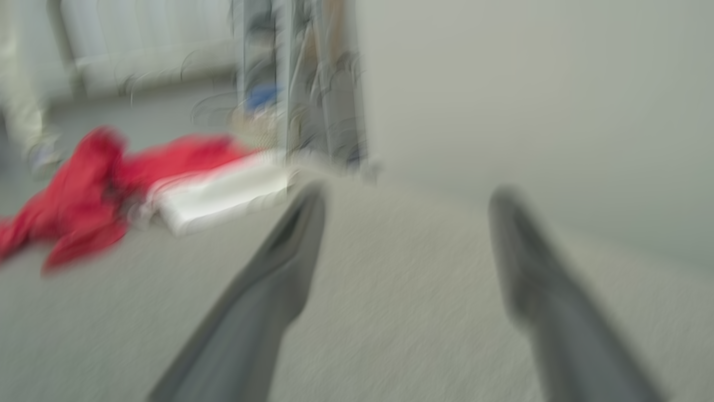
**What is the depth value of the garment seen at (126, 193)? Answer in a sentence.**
The range from the camera to the garment seen at (126, 193) is 0.491 meters.

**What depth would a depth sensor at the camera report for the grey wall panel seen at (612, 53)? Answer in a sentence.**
Looking through the camera, the grey wall panel seen at (612, 53) is about 0.463 meters away.

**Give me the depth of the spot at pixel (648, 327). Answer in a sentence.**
In camera coordinates, the spot at pixel (648, 327) has a depth of 0.267 meters.

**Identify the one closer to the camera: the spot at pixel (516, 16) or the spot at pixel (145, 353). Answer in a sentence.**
Weighing the spot at pixel (516, 16) against the spot at pixel (145, 353) for camera distance, the nearer is the spot at pixel (145, 353).

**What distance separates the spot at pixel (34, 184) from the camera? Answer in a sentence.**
The spot at pixel (34, 184) has a depth from the camera of 1.618 meters.

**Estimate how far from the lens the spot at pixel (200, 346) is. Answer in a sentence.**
The spot at pixel (200, 346) lies at roughly 0.071 meters from the camera.

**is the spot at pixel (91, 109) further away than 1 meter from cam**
yes

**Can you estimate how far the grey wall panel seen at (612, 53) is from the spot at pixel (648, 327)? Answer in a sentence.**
The spot at pixel (648, 327) and the grey wall panel seen at (612, 53) sit about 0.350 meters from each other.

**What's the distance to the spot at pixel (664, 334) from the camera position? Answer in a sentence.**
Along the camera's viewing axis, the spot at pixel (664, 334) is 0.261 meters out.

